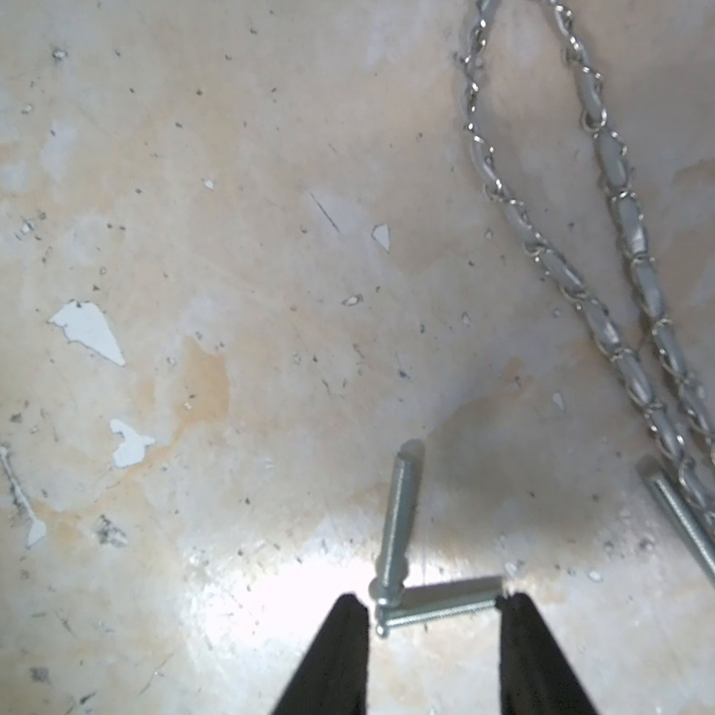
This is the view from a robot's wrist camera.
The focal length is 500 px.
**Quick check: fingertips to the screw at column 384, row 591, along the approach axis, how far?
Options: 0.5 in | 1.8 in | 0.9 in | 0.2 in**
0.9 in

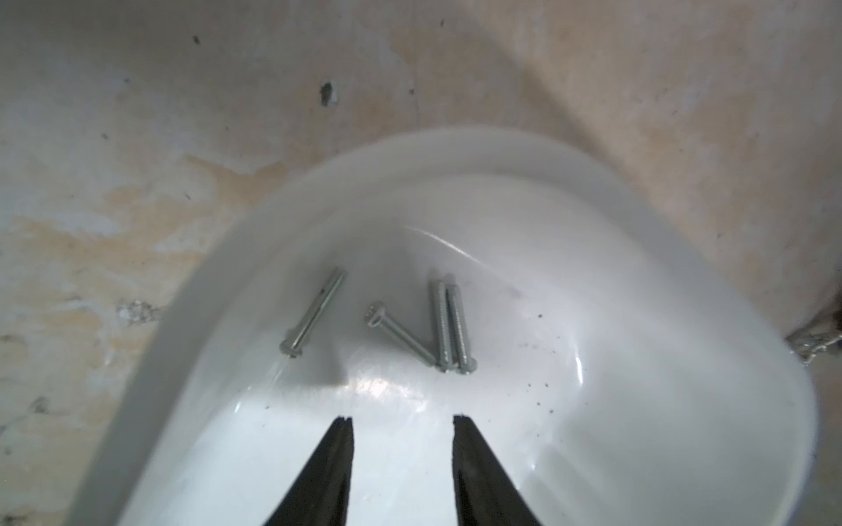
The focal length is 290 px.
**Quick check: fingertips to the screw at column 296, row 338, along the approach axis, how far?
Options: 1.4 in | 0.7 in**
0.7 in

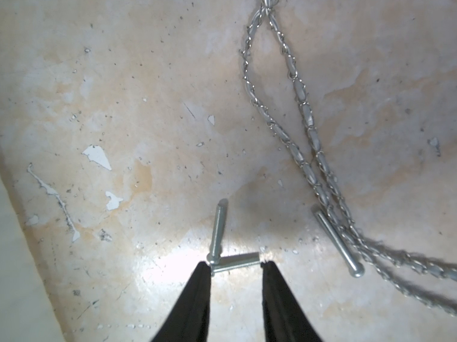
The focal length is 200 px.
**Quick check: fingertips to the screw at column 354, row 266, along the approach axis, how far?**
0.7 in

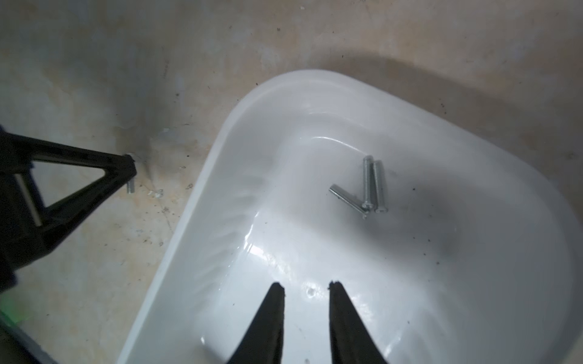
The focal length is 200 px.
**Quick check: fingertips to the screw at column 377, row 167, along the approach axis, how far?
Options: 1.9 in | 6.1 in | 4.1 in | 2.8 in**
2.8 in

